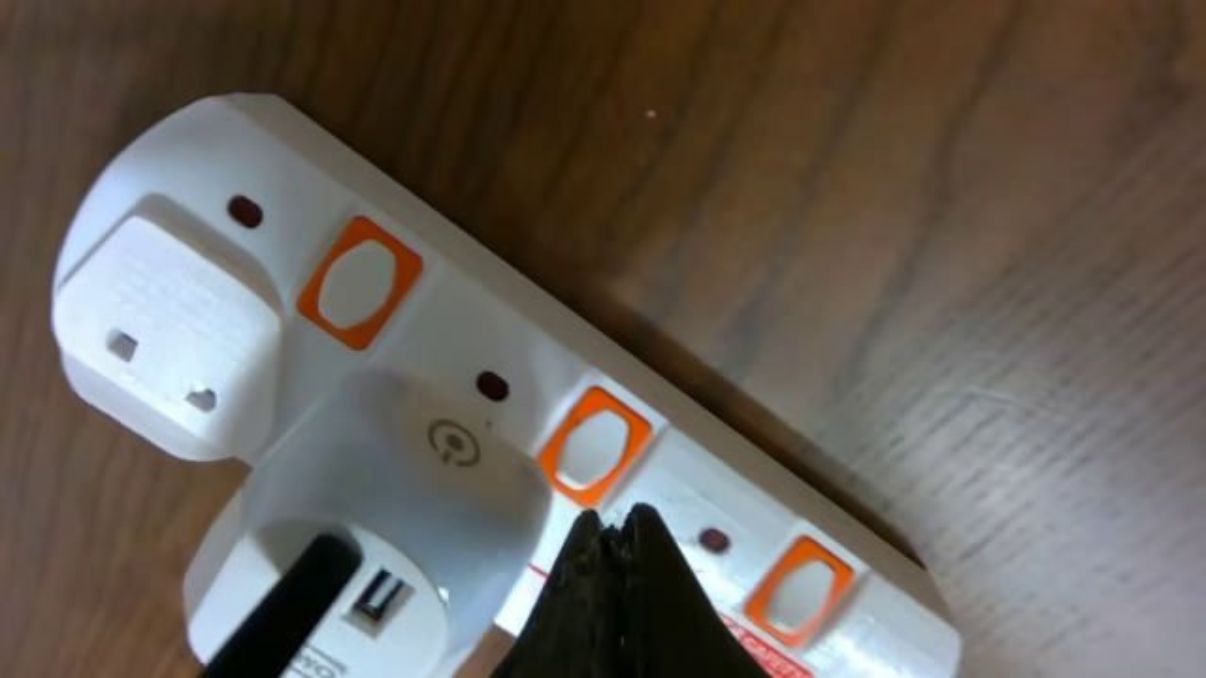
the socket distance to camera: 11.7 centimetres
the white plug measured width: 4.3 centimetres
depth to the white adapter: 8.9 centimetres
